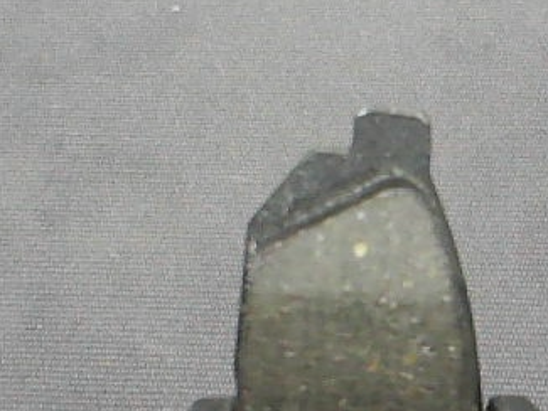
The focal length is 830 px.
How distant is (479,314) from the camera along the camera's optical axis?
30.6cm

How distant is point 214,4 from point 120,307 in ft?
0.553

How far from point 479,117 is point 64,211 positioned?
0.180 m

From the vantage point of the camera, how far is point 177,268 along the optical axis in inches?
13.04

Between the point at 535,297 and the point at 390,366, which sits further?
the point at 535,297

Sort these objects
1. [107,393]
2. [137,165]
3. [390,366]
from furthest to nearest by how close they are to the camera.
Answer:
[137,165], [107,393], [390,366]

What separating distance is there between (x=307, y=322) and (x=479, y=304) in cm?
21.4

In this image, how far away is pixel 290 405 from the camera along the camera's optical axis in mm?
107

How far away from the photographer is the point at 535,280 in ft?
1.021

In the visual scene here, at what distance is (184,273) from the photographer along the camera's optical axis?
0.329m

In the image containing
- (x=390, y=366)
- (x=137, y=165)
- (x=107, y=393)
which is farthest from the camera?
(x=137, y=165)

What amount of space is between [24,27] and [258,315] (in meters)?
0.351

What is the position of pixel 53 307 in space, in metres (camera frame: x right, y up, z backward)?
(-0.083, -0.039, -0.327)

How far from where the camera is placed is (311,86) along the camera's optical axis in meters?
0.379

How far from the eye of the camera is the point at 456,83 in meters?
0.374

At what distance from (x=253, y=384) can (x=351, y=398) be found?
0.013 meters

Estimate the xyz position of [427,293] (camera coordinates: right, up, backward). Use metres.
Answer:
(0.020, -0.012, -0.107)

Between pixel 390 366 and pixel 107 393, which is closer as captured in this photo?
pixel 390 366

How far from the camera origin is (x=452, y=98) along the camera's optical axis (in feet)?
1.210

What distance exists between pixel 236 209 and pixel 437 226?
23.8 centimetres

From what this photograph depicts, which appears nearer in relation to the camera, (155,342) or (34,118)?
(155,342)

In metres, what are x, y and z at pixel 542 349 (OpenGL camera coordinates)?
(0.097, -0.052, -0.293)

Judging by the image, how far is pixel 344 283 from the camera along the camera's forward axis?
108 millimetres
